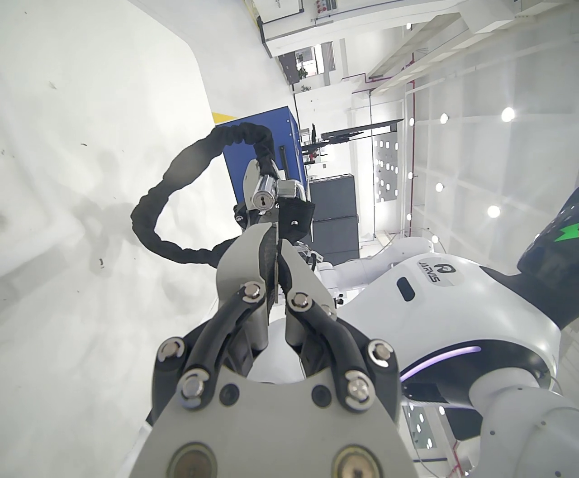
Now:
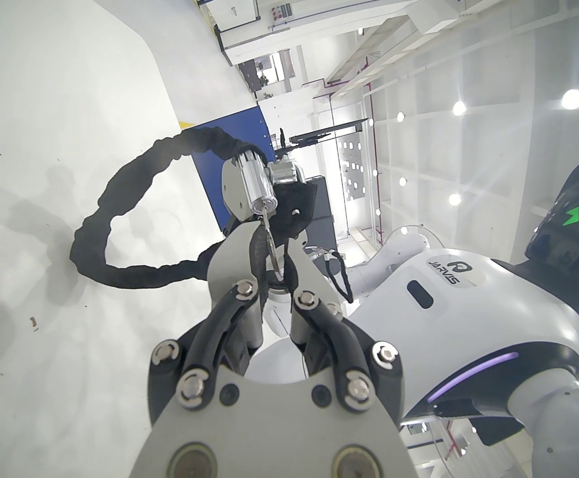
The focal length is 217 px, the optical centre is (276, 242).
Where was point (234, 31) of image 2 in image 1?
[277, 23]
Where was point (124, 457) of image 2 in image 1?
[141, 372]
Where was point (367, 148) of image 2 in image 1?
[404, 149]
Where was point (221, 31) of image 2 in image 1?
[264, 23]
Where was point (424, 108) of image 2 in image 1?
[470, 111]
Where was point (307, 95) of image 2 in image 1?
[346, 89]
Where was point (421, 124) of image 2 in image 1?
[466, 127]
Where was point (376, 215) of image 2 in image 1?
[406, 220]
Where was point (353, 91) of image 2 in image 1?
[396, 88]
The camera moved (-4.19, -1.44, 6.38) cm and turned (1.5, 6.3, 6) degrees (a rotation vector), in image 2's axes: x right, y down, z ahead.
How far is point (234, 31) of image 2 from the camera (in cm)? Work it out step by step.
In image 1: (277, 23)
Lens distortion: too large to triangulate
Depth ≈ 433.0 cm
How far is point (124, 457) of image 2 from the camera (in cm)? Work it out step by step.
In image 1: (141, 372)
Lens distortion: too large to triangulate
Depth ≈ 20.2 cm
